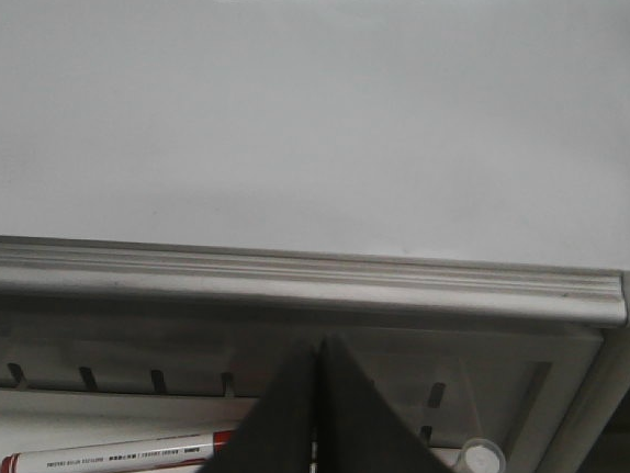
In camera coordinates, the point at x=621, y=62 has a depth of 21.1 cm.
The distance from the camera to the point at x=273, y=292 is 21.2 cm.
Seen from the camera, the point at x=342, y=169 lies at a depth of 20.7 cm.
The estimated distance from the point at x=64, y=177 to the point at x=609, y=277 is 21.2 cm.
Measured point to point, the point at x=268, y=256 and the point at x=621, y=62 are 15.9 cm apart.
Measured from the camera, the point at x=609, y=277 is 20.9 cm away.
